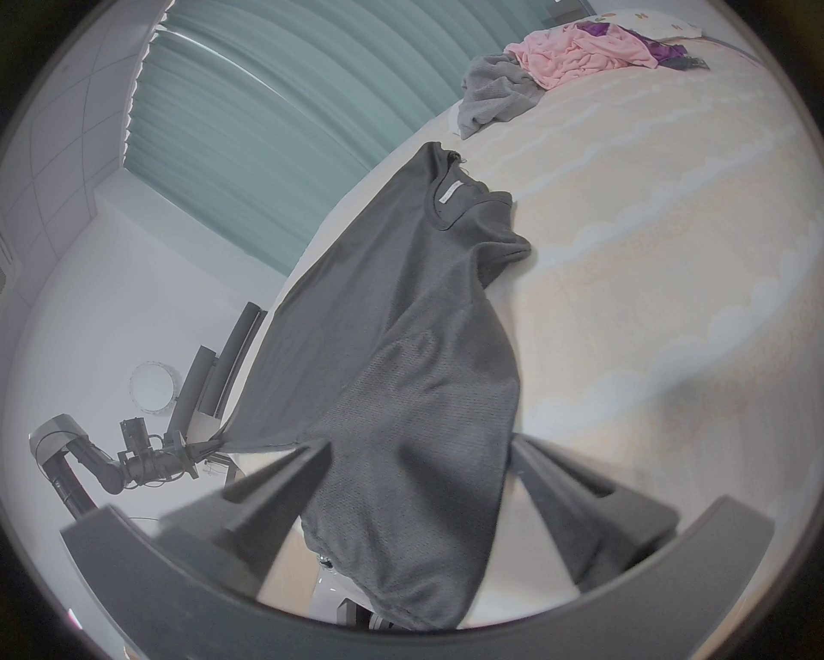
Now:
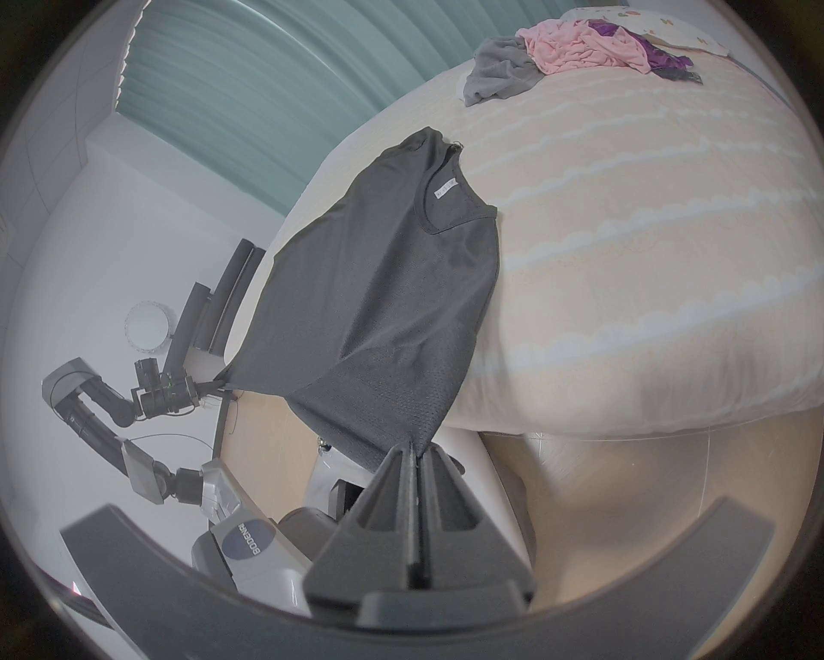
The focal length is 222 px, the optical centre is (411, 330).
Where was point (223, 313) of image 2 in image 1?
[229, 377]
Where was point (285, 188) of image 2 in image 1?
[289, 251]
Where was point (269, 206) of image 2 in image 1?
[273, 267]
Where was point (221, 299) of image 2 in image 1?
[227, 363]
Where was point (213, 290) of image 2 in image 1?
[218, 354]
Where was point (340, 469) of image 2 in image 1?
[346, 590]
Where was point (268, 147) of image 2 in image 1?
[269, 210]
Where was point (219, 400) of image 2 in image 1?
[225, 466]
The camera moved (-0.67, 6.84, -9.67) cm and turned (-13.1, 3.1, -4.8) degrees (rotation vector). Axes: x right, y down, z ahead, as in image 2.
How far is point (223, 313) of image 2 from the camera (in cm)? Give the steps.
Same point in image 1: (229, 377)
Lens distortion: too large to triangulate
Depth ≈ 171.8 cm
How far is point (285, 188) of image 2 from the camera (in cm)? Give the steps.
Same point in image 1: (289, 251)
Lens distortion: too large to triangulate
Depth ≈ 192.1 cm
